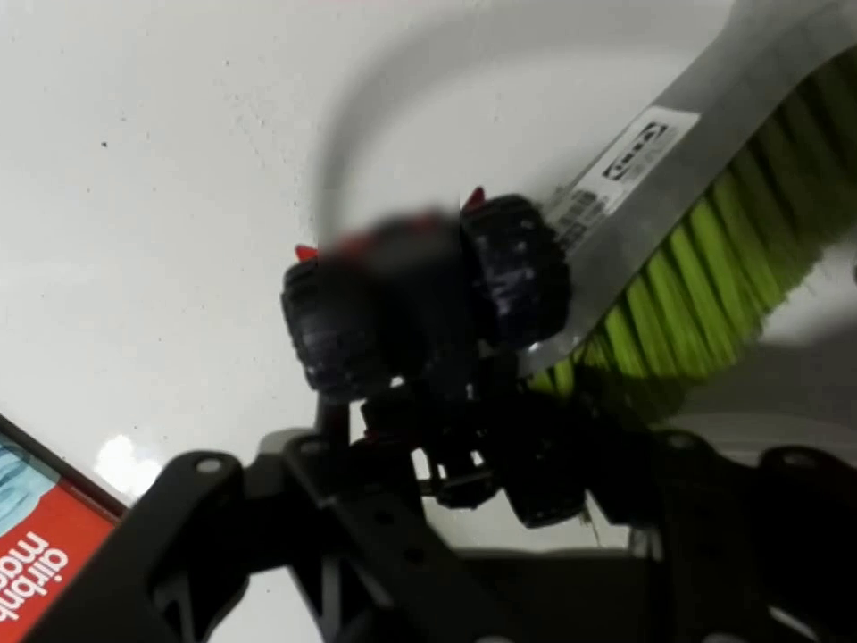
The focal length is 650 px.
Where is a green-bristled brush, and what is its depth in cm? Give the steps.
Position in the image: (819, 162)
Edges: (621, 136), (785, 298)
Size in pixels = sqrt((785 - 621)**2 + (298 - 136)**2) = 231 px
Real size ~ 5.7 cm
Distance = focal length * real size / size in pixels = 650 * 5.7 / 231 = 16.0 cm
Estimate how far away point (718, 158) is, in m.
0.148
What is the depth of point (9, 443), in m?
0.219
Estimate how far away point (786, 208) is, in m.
0.157
